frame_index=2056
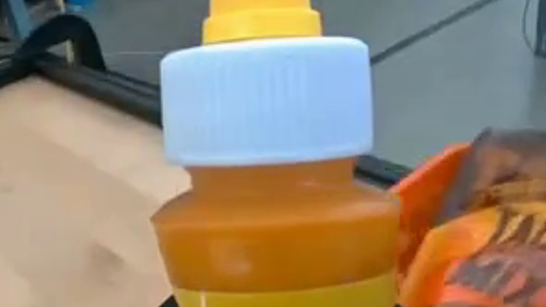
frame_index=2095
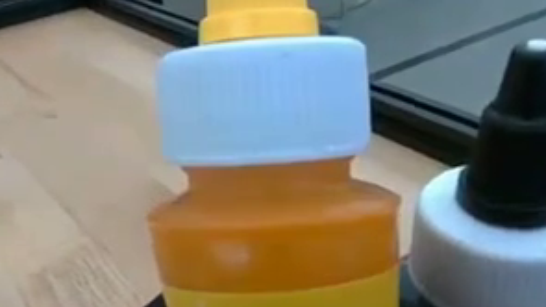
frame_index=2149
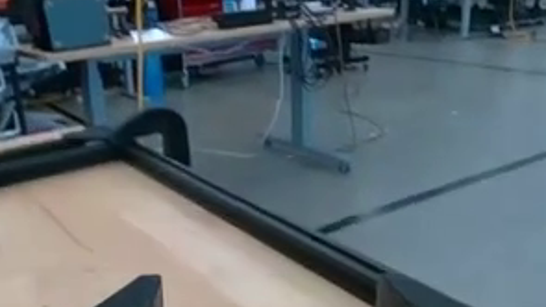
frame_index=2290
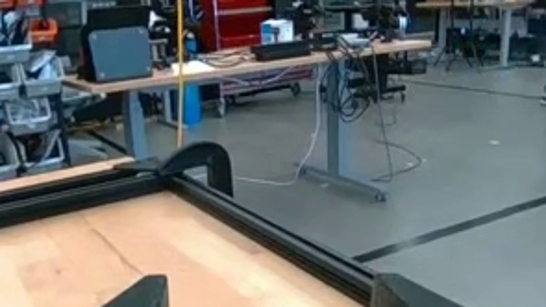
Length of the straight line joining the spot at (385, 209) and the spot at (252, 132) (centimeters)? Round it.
185
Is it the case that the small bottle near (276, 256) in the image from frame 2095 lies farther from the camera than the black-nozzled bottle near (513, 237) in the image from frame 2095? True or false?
False.
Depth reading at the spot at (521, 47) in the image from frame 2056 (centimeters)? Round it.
266
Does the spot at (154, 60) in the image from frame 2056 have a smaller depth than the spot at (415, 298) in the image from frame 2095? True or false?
False.
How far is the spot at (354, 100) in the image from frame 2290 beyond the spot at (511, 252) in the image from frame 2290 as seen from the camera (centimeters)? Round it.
74
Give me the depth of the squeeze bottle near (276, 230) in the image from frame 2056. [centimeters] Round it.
6
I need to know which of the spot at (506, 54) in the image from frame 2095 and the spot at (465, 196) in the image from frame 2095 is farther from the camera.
spot at (506, 54) in the image from frame 2095
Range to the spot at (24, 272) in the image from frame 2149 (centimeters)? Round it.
42
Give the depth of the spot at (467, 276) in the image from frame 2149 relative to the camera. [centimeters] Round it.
206
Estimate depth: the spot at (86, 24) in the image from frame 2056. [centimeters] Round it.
67
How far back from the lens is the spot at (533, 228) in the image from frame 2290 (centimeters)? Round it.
269
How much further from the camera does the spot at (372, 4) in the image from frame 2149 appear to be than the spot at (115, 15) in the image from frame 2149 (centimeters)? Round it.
62
